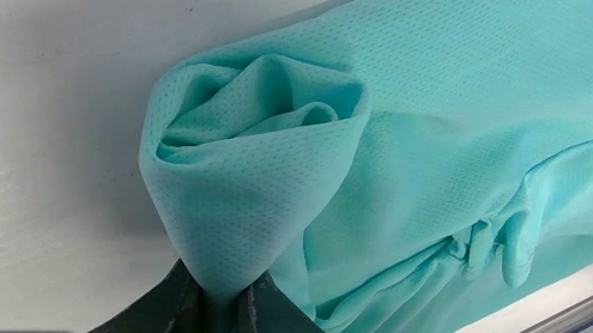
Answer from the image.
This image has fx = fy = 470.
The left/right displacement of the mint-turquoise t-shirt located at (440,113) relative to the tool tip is 6.6 centimeters right.
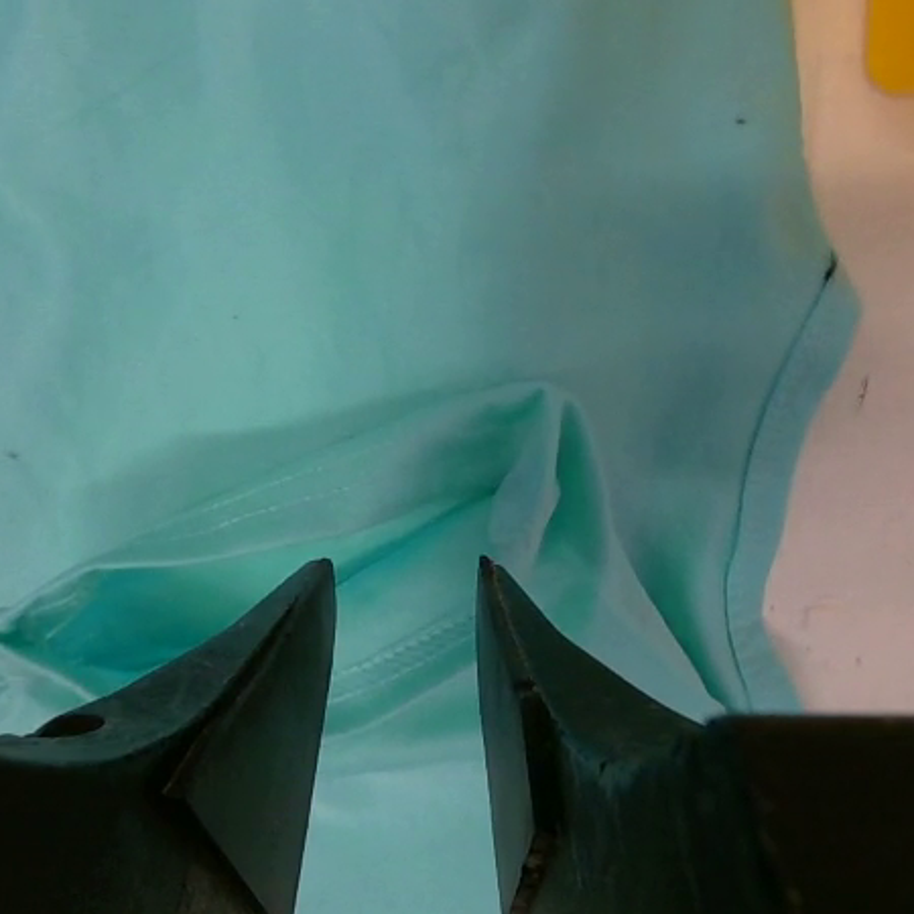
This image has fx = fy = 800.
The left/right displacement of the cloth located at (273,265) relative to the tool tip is 3.5 centimeters left.
